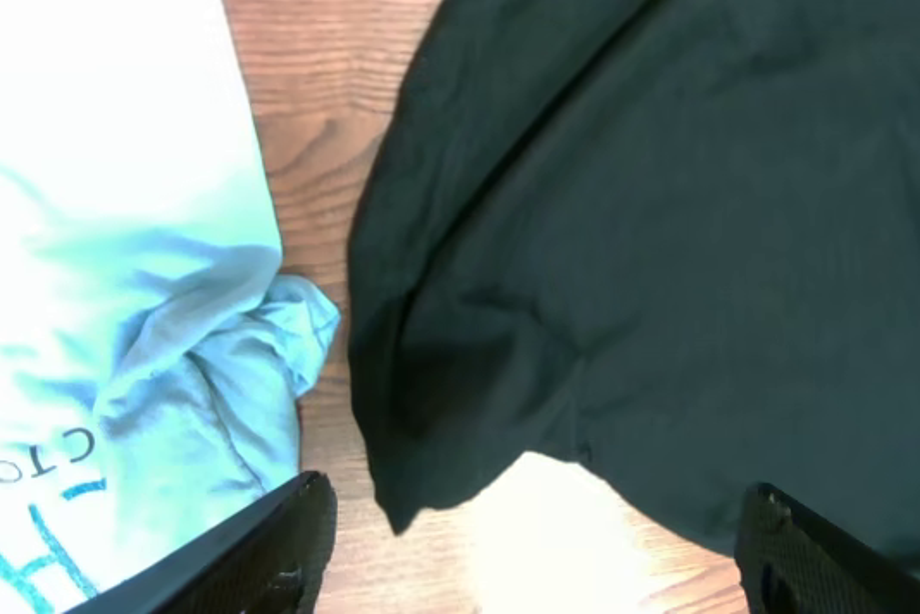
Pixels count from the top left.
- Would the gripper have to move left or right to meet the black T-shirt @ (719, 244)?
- right
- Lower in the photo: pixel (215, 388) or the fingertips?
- the fingertips
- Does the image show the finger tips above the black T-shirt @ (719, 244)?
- no
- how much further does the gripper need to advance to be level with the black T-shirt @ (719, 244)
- 0.233 m
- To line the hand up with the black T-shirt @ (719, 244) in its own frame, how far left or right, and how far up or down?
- right by 0.103 m, then down by 0.037 m
